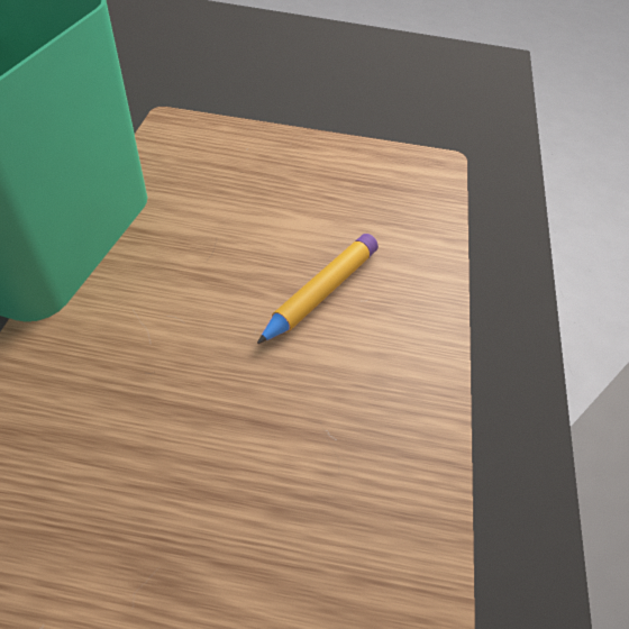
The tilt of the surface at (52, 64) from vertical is 0°.
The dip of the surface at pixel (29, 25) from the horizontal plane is 90°.
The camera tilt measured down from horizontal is 51°.
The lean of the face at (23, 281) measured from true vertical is 0°.
